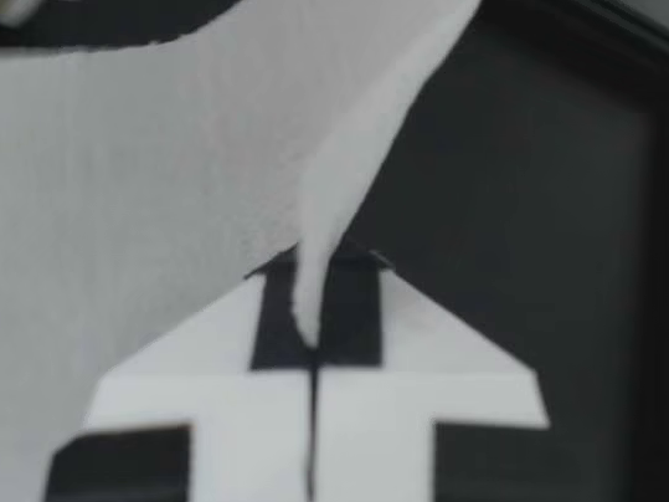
Does this frame include the sheet?
yes
Tell me if pixel 42,193 is farther away than pixel 570,93.
no
What's the camera's distance to pixel 667,228?
Pixel 667,228 sits about 37.1 centimeters away.
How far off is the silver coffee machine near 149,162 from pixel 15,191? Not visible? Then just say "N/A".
N/A
